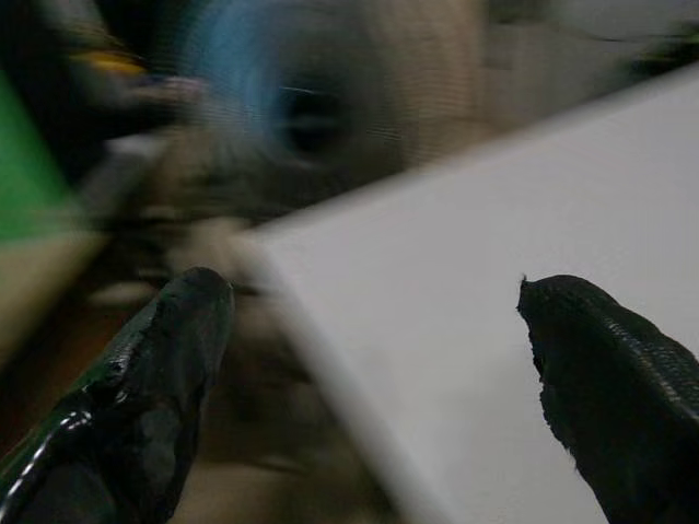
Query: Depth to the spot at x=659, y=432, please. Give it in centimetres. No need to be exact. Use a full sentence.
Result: The distance from the camera to the spot at x=659, y=432 is 6 cm.
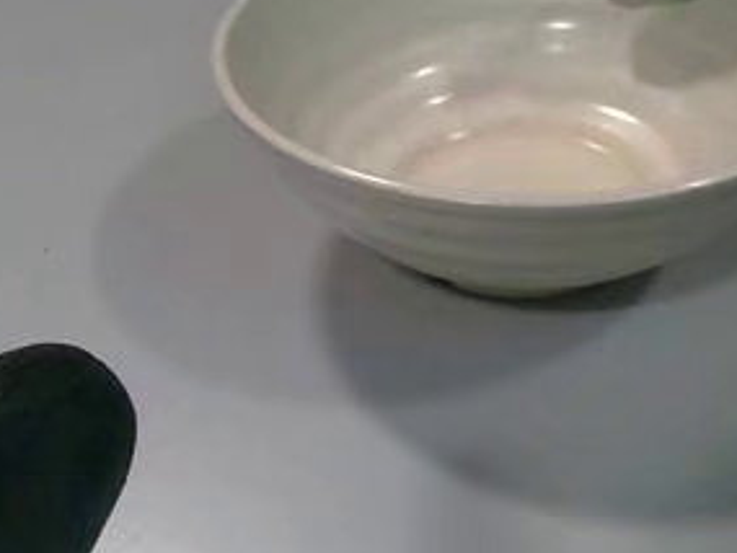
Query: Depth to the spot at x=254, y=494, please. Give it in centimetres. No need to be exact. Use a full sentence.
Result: The distance from the camera to the spot at x=254, y=494 is 24 cm.
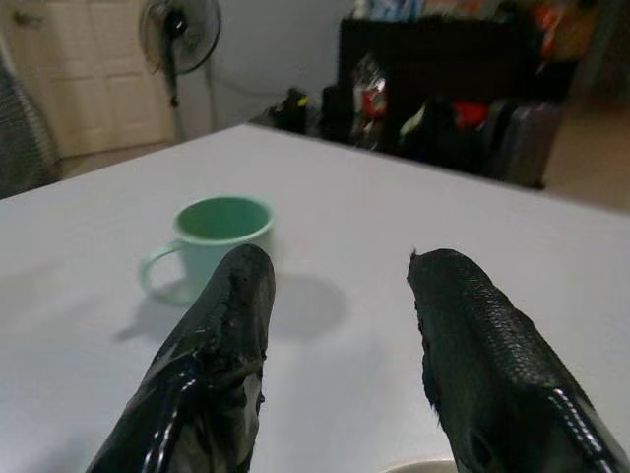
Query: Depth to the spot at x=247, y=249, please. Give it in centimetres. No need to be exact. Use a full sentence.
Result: The distance from the camera to the spot at x=247, y=249 is 9 cm.
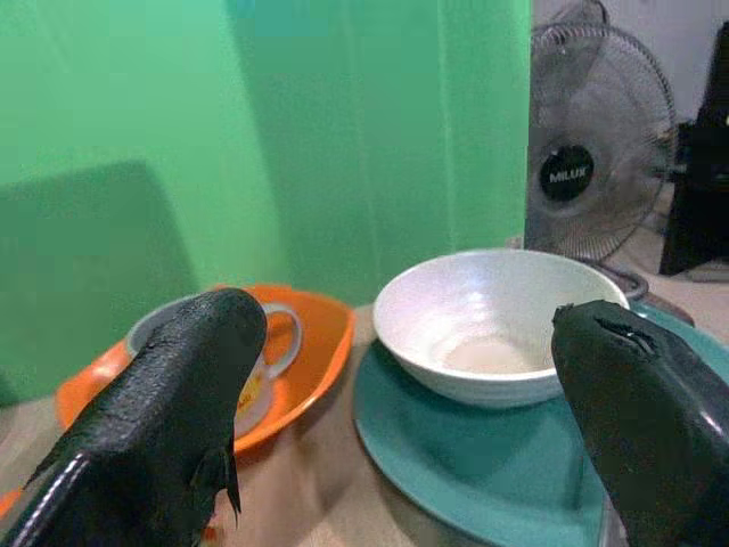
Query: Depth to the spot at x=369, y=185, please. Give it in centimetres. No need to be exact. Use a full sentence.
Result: The distance from the camera to the spot at x=369, y=185 is 40 cm.
